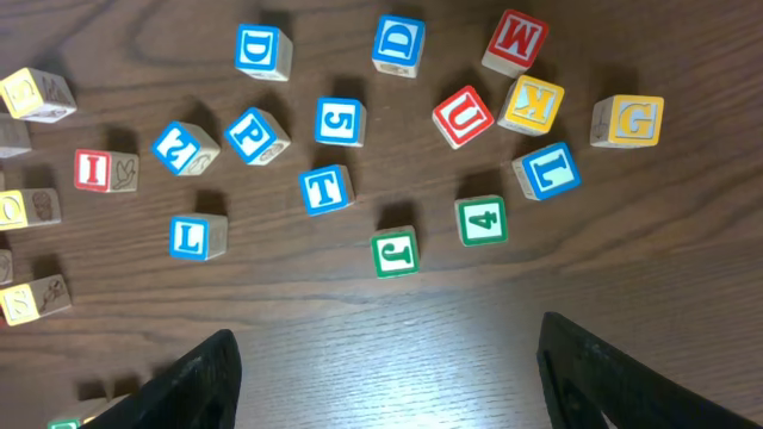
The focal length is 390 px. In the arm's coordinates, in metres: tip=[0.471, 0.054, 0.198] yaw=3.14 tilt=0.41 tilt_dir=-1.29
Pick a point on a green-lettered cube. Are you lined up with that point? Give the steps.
Green-lettered cube: at (481, 212)
Spot straight below the gripper: (408, 253)
Gap right in the image ≈ 0.048 m
Gap up in the image ≈ 0.029 m
Image right, in the arm's axes = (cos(yaw), sin(yaw)) = (cos(3.14), sin(3.14)) = (-1.000, 0.002)
Image up, in the arm's axes = (-sin(yaw), cos(yaw)) = (-0.002, -1.000)
Move = gap right × image right + gap up × image up = 0.048 × (-1.000, 0.002) + 0.029 × (-0.002, -1.000) = (-0.048, -0.029) m
New position = tip + move = (0.471, 0.054) + (-0.048, -0.029) = (0.423, 0.025) m
Distance to move = √((-0.048)² + (-0.029)²) = 0.056 m
Lined up (within 0.02 m)? 0.056 ≥ 0.02, so no
